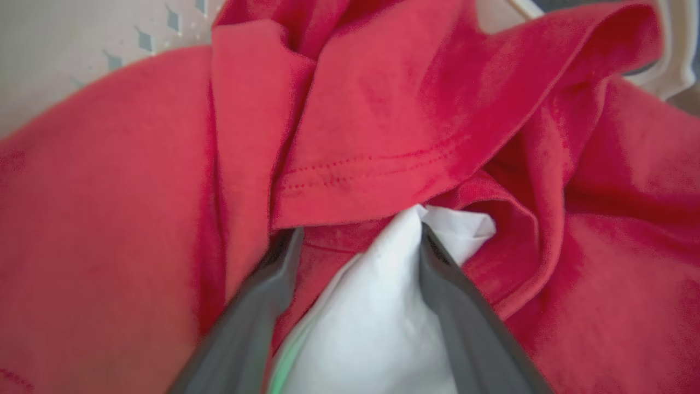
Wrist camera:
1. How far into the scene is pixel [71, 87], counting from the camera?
~8.5 centimeters
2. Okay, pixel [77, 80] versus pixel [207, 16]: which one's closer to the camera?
pixel [77, 80]
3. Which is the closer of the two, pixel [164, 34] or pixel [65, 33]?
pixel [65, 33]
